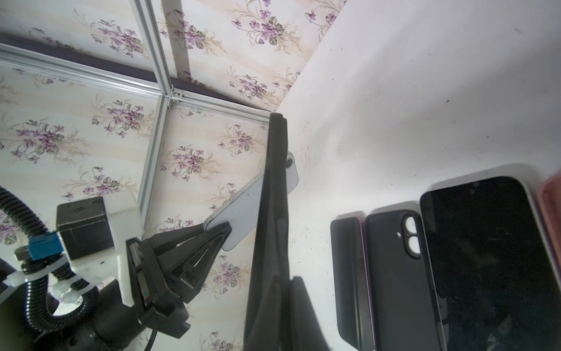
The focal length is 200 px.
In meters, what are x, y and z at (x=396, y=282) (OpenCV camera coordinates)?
(0.116, 0.105, 0.204)

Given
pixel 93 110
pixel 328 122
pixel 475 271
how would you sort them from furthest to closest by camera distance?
pixel 93 110
pixel 328 122
pixel 475 271

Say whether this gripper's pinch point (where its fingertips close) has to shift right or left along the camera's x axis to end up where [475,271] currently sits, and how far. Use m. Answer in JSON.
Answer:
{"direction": "right", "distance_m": 0.141}

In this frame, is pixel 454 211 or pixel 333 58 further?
pixel 333 58

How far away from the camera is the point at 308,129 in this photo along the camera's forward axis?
46.3cm

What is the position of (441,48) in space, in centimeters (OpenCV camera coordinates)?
(15.6, -11.7, 19.5)

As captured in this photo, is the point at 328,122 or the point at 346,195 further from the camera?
the point at 328,122

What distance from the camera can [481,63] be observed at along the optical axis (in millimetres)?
162

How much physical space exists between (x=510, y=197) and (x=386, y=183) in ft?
0.359

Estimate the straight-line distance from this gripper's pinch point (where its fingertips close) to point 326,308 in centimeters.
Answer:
27.6

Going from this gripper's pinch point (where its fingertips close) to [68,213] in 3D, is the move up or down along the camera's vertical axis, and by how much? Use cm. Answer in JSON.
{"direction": "up", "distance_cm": 2.4}

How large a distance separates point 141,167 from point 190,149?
157mm

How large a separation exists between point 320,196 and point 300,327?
1.038 feet

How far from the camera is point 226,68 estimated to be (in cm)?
63.7

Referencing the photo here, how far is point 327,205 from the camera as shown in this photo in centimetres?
34.8

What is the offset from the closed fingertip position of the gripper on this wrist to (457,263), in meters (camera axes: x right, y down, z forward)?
(0.137, 0.016, 0.060)

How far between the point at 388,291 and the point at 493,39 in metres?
0.232

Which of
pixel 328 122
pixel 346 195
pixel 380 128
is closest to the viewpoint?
pixel 380 128

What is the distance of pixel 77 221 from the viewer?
0.445 feet

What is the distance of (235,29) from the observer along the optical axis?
50.5cm

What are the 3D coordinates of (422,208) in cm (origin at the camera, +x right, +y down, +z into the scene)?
(12.9, 3.0, 18.3)

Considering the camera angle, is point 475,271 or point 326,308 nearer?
point 475,271

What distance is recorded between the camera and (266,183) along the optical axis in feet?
0.384

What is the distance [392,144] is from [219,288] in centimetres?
65.8

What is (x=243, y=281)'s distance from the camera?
67.3cm

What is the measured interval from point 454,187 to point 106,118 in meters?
0.859

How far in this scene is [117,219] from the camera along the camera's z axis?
146mm
